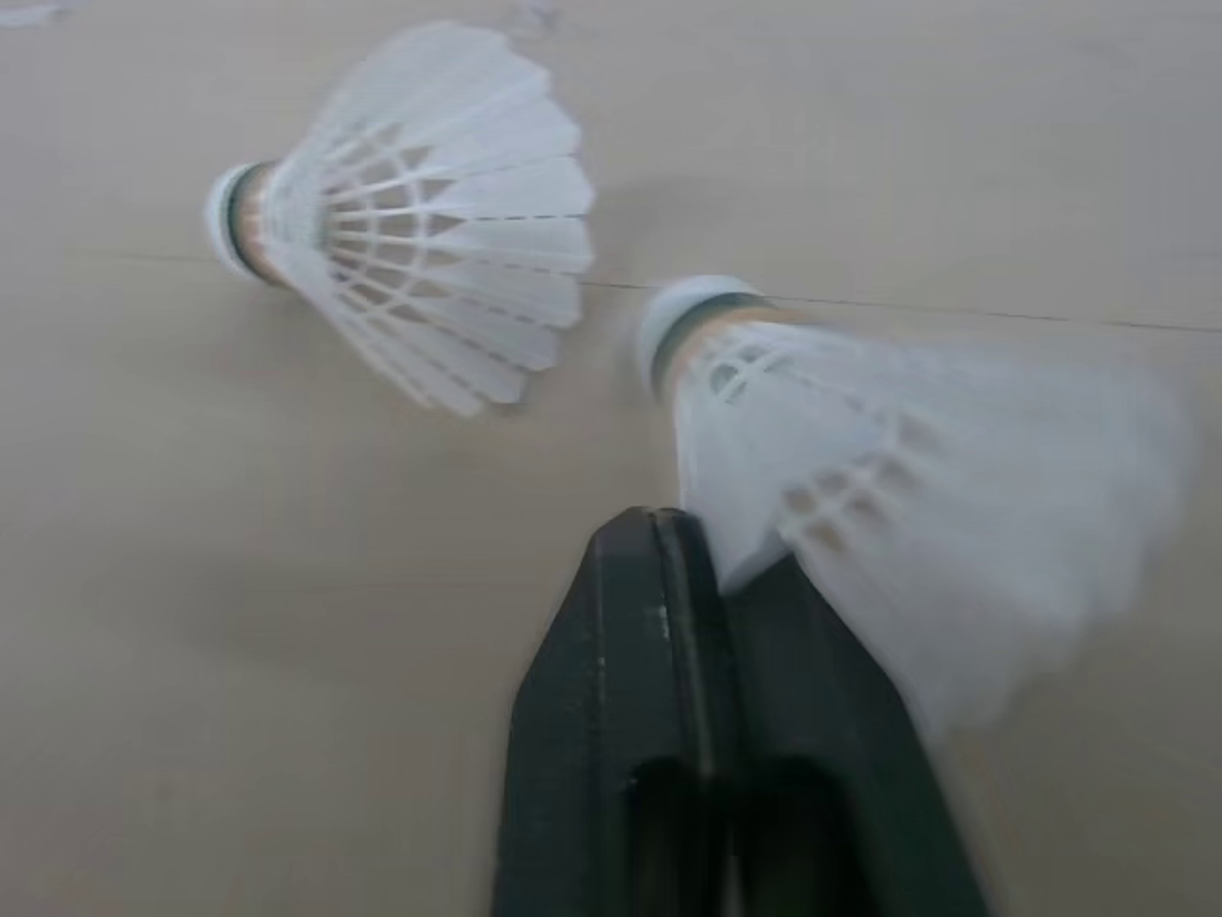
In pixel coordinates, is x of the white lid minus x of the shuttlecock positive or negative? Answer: positive
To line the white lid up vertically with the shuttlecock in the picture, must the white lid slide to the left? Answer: yes
